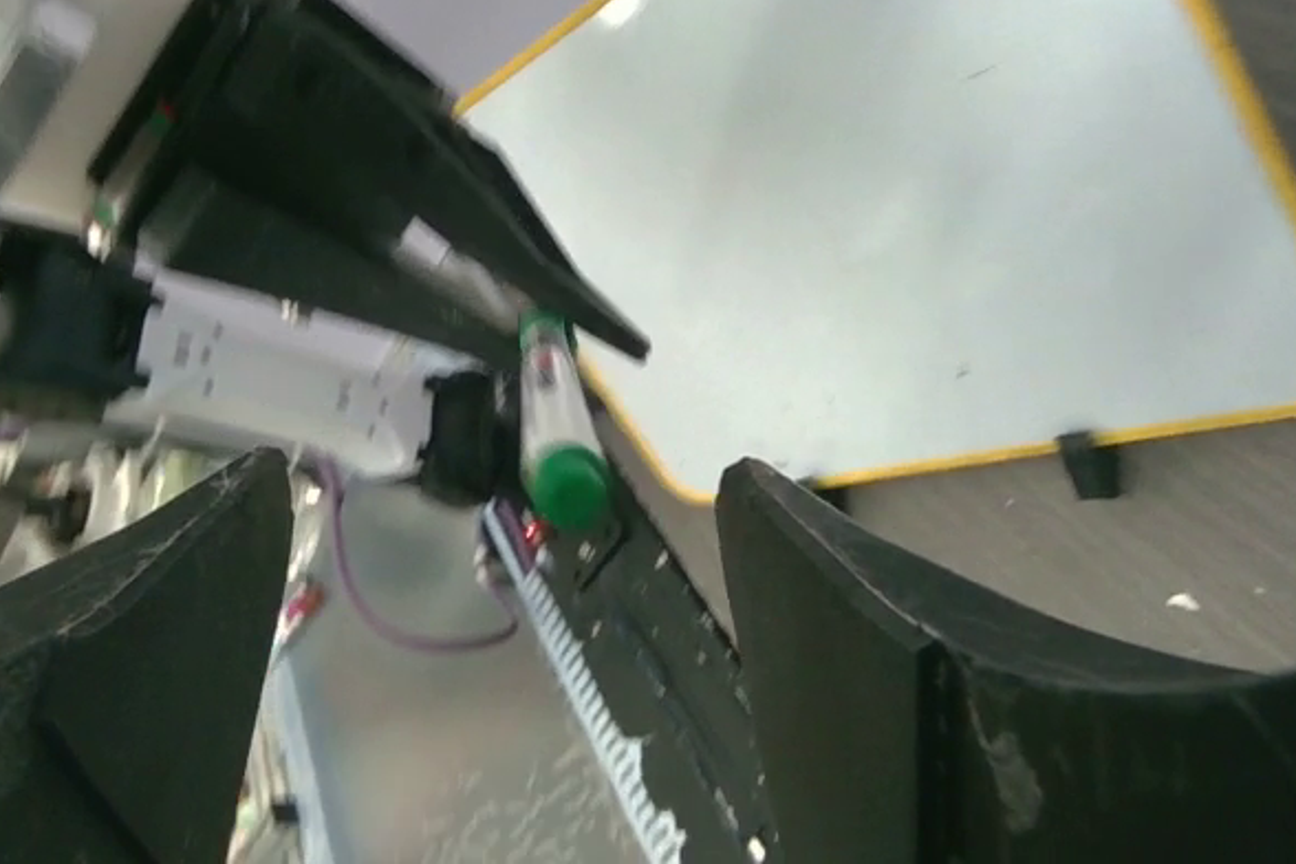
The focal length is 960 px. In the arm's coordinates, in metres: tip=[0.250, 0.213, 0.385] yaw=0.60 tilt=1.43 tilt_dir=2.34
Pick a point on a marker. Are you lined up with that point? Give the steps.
Marker: at (565, 466)
Spot straight below the gripper: (1256, 681)
Gap right in the image ≈ 0.011 m (measured in the arm's xy plane; from this camera angle, the point appears left of the landing spot)
Gap up in the image ≈ -0.003 m
Image right, in the arm's axes = (cos(yaw), sin(yaw)) = (cos(0.60), sin(0.60)) = (0.825, 0.565)
Image up, in the arm's axes = (-sin(yaw), cos(yaw)) = (-0.565, 0.825)
Move = gap right · image right + gap up · image up = 0.011 · (0.825, 0.565) + (-0.003) · (-0.565, 0.825) = (0.011, 0.004) m
Target = tip + move = (0.250, 0.213) + (0.011, 0.004) = (0.261, 0.217) m
Distance to move = √(0.011² + 0.004²) = 0.012 m
Lined up (within 0.02 m)? 0.012 < 0.02, so yes
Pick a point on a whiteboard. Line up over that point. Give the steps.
Whiteboard: at (889, 146)
Spot straight below the gripper: (1256, 681)
Gap right in the image ≈ -0.028 m
Gap up in the image ≈ 0.198 m
Image right, in the arm's axes = (cos(yaw), sin(yaw)) = (cos(0.60), sin(0.60)) = (0.825, 0.565)
Image up, in the arm's axes = (-sin(yaw), cos(yaw)) = (-0.565, 0.825)
Move = gap right · image right + gap up · image up = -0.028 · (0.825, 0.565) + 0.198 · (-0.565, 0.825) = (-0.135, 0.148) m
Target = tip + move = (0.250, 0.213) + (-0.135, 0.148) = (0.115, 0.361) m
Distance to move = √((-0.135)² + 0.148²) = 0.200 m
Already lined up (within 0.02 m)? 0.200 ≥ 0.02, so no
